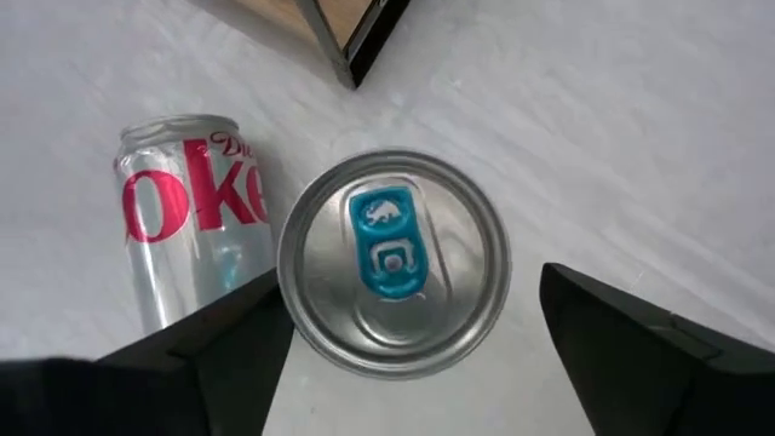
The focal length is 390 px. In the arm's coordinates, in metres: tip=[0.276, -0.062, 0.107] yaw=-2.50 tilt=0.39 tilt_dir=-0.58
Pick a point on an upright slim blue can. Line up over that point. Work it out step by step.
Upright slim blue can: pixel (394, 262)
Going straight down, the gripper lands at: (424, 284)
Gap right in the image ≈ -0.005 m
Gap up in the image ≈ 0.008 m
Image right, in the arm's axes = (cos(yaw), sin(yaw)) = (cos(-2.50), sin(-2.50)) = (-0.801, -0.598)
Image up, in the arm's axes = (-sin(yaw), cos(yaw)) = (0.598, -0.801)
Move = gap right × image right + gap up × image up = -0.005 × (-0.801, -0.598) + 0.008 × (0.598, -0.801) = (0.009, -0.003) m
Goal = tip + move = (0.276, -0.062) + (0.009, -0.003) = (0.285, -0.065) m
Distance to move = √(0.009² + (-0.003)²) = 0.009 m
Lined up already (within 0.02 m)? 0.009 < 0.02, so yes
